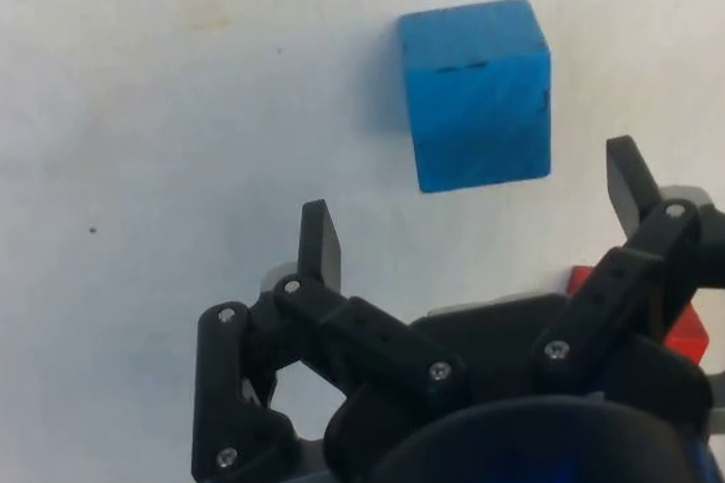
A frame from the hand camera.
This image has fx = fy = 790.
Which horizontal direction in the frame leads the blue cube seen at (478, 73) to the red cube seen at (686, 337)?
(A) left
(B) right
B
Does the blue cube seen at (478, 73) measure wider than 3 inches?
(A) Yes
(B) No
B
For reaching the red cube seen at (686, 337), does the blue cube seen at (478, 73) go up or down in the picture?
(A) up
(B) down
B
